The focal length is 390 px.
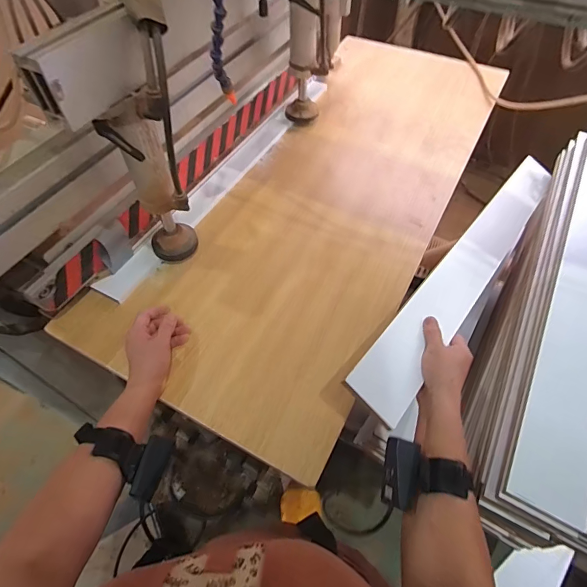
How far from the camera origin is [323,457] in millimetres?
508

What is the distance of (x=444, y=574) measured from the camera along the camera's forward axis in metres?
0.379

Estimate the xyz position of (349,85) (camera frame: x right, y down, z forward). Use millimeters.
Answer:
(150, -553, 1042)

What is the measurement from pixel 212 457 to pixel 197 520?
0.645ft

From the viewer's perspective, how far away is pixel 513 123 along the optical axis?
196.6cm

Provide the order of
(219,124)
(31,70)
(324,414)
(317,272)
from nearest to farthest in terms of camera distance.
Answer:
(31,70) < (324,414) < (317,272) < (219,124)

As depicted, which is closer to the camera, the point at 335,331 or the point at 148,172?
the point at 148,172

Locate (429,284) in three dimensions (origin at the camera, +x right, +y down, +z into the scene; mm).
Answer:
(198, -13, 566)

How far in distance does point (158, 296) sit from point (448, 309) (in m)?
0.459

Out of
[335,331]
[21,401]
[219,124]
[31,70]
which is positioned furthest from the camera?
[21,401]

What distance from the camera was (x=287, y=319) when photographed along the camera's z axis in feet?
2.057

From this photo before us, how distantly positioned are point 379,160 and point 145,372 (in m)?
0.638

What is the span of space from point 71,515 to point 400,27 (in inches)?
84.80

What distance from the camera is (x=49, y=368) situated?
101.9cm

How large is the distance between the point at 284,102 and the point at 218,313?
1.924 ft

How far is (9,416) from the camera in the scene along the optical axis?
1571 mm

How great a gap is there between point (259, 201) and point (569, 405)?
60.6 centimetres

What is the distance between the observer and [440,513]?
1.325ft

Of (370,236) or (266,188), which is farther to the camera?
(266,188)

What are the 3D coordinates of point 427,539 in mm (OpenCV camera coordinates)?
(137, 251, 399)

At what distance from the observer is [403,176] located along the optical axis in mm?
818

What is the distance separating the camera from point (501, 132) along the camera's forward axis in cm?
200.5

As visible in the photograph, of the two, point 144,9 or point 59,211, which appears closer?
point 144,9
